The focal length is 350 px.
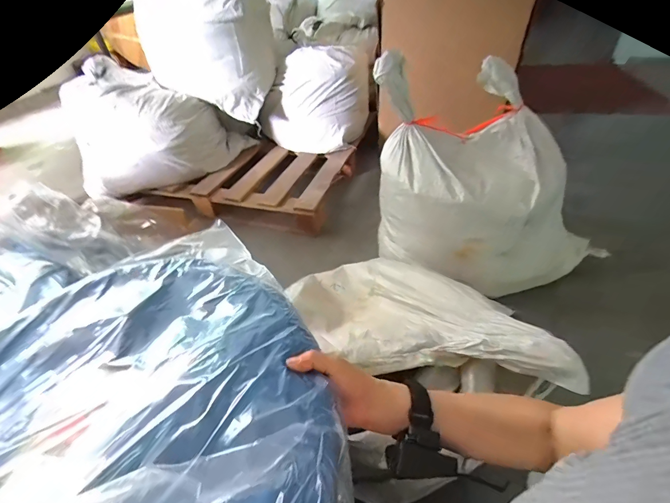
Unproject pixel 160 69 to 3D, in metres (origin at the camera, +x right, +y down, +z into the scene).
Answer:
(-0.813, -0.848, 1.632)

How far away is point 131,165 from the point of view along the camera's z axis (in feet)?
4.89

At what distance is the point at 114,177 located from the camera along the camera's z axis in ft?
4.99

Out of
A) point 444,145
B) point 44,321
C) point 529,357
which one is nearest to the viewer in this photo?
point 44,321

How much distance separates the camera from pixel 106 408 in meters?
0.39

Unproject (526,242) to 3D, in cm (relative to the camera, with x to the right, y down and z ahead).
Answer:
(59.6, -2.8, 108.8)

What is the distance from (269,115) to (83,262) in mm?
1229

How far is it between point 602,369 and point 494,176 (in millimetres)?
817

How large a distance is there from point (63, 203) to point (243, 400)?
0.72 m

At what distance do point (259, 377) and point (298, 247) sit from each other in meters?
1.22

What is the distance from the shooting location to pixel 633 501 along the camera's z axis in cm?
18.7

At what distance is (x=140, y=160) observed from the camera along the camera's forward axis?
4.914 feet

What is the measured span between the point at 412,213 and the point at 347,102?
878mm

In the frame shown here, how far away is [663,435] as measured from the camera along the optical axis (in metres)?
0.20

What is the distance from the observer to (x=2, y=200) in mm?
718

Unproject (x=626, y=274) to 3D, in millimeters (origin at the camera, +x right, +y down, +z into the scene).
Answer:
(1117, 87, 1340)

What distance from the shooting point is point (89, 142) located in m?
1.41

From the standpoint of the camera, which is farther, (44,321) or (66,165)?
(66,165)

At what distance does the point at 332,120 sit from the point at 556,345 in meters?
1.28

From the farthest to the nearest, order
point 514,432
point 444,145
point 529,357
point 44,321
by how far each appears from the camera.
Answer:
point 444,145 → point 529,357 → point 44,321 → point 514,432

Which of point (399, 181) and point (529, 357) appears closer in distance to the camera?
point (529, 357)

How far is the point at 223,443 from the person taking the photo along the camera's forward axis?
1.066ft

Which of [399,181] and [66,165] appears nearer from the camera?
[399,181]
